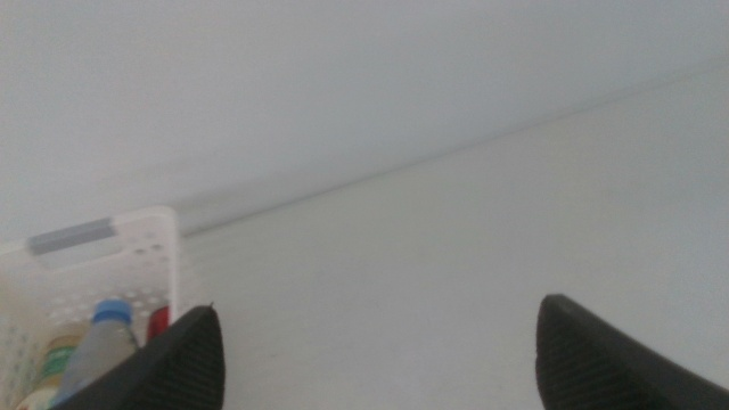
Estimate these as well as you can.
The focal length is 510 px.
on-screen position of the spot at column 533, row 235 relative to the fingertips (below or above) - above
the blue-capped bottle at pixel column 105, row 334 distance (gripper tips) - 40 cm
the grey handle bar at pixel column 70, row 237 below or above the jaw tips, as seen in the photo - above
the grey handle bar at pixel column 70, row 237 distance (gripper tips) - 42 cm
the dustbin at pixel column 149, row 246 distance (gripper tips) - 41 cm
